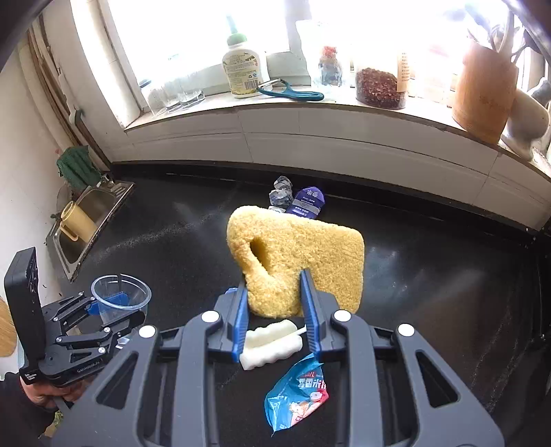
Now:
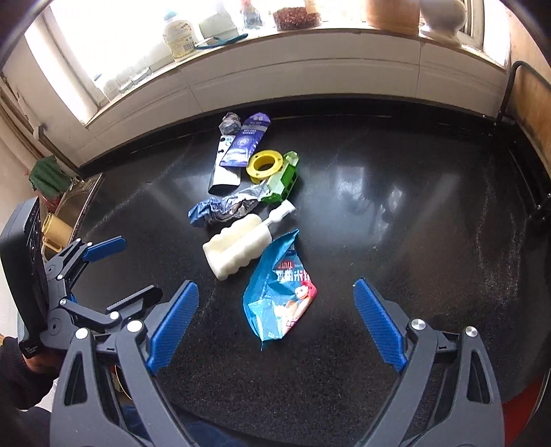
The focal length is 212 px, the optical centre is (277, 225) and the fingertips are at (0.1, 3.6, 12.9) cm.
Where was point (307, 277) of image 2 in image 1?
[324, 386]
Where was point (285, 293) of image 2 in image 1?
[301, 394]
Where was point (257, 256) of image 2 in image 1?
[285, 357]
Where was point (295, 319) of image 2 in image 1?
[304, 416]
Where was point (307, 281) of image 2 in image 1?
[323, 389]
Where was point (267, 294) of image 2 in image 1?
[285, 392]
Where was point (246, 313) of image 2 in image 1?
[265, 404]
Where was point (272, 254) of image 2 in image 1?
[300, 367]
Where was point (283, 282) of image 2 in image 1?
[303, 388]
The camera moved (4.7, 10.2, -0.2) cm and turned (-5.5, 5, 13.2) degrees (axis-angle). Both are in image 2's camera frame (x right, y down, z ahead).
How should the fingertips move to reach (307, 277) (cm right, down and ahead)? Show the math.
Match in image 1: (324, 386)
Lens distortion: too large to triangulate
Depth by eye ≈ 22.1 cm
Right of the camera = (x - centre x) * depth / focal length = (307 - 277) * 22.1 / 212 = 3.1 cm
Down from the camera = (y - centre y) * depth / focal length = (277 - 225) * 22.1 / 212 = 5.4 cm
From the fingertips = (right, down, depth) - fingertips = (3.1, 5.4, 22.1) - (0.1, 3.6, 12.9) = (3.0, 1.8, 9.2) cm
Between the fingers? no
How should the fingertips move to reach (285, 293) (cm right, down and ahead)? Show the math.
Match in image 1: (301, 394)
Lens distortion: too large to triangulate
Depth by eye ≈ 21.7 cm
Right of the camera ≈ 0.9 cm
Down from the camera ≈ 7.2 cm
From the fingertips = (right, down, depth) - fingertips = (0.9, 7.2, 21.7) - (0.1, 3.6, 12.9) = (0.8, 3.6, 8.8) cm
Between the fingers? no
